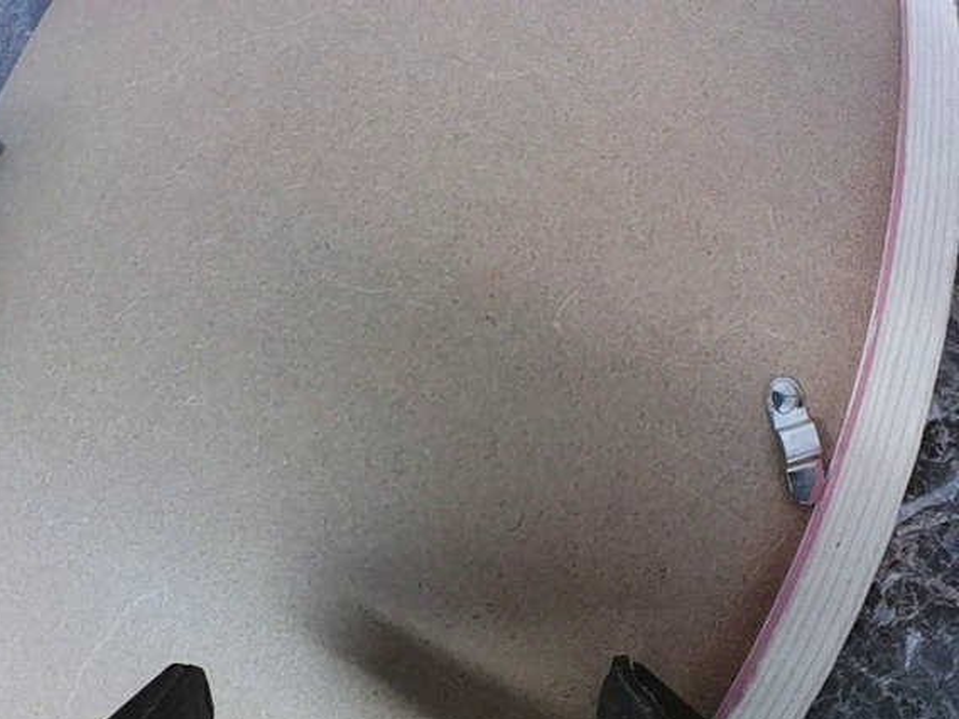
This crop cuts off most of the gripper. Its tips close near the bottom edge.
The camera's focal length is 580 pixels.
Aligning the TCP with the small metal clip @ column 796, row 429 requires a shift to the right.
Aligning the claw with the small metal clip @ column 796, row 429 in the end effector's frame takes 0.073 meters to the right and 0.044 meters up.
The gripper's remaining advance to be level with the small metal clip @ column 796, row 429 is 0.018 meters.
